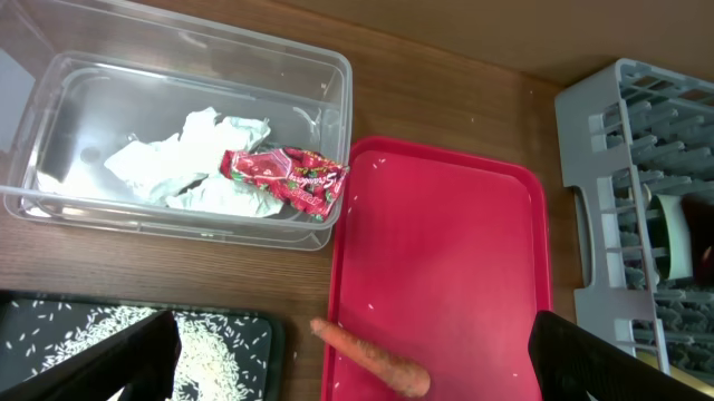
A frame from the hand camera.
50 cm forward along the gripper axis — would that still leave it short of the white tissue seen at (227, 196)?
No.
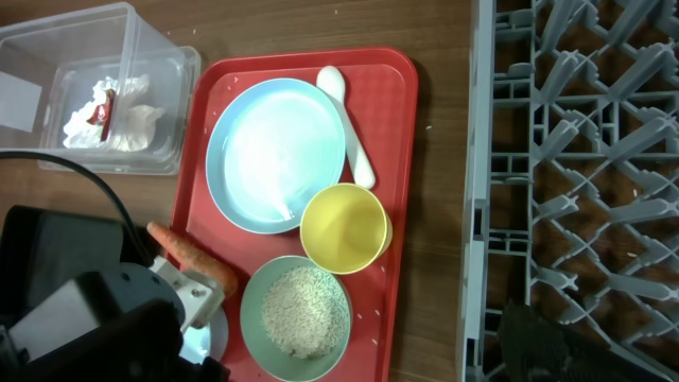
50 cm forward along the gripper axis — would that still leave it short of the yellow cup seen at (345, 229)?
No.
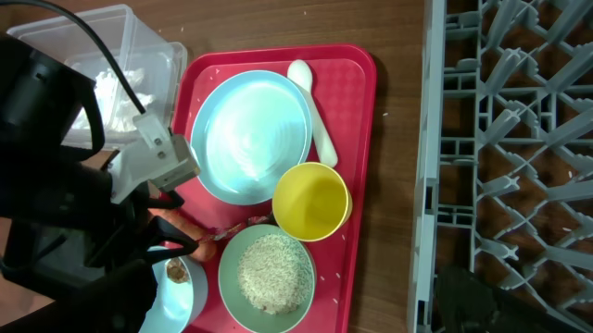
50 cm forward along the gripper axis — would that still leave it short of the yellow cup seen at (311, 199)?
No.
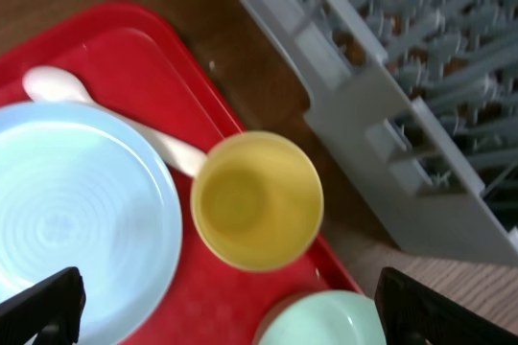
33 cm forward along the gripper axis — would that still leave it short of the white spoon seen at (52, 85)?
No.
